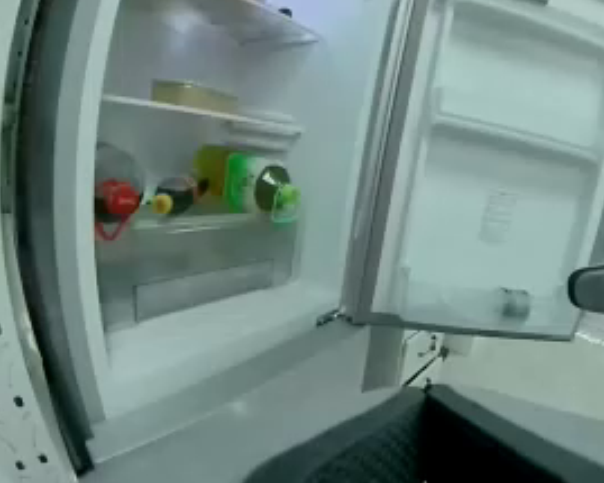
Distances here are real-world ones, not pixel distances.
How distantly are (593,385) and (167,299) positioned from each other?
2000 mm

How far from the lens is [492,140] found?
0.51 metres

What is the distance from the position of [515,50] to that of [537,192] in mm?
271

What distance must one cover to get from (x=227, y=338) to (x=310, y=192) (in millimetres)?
324

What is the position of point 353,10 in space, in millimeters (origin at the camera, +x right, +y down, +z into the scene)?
(72, -449, 579)

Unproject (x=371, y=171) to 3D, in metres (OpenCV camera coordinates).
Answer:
(0.118, -0.124, 0.584)

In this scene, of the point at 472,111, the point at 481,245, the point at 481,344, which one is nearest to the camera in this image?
the point at 472,111

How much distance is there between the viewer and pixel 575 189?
19.40 inches

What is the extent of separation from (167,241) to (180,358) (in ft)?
0.57

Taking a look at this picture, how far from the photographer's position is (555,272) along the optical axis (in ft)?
1.77

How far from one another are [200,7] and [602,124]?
2.663ft

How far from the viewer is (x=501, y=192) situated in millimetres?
532

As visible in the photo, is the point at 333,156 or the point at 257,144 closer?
the point at 333,156

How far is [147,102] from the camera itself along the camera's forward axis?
0.49m

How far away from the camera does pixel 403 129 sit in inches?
21.09

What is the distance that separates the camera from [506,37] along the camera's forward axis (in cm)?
45.8

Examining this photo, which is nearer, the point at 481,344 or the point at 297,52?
the point at 297,52

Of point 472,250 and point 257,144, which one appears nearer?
point 472,250

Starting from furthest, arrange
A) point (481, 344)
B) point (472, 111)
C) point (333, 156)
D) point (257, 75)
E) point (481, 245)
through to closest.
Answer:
point (481, 344)
point (257, 75)
point (333, 156)
point (481, 245)
point (472, 111)

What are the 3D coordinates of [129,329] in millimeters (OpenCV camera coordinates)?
(-266, 130, 523)

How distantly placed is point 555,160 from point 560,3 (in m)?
0.29

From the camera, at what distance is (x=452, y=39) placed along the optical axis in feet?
1.60

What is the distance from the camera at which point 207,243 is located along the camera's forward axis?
0.60m
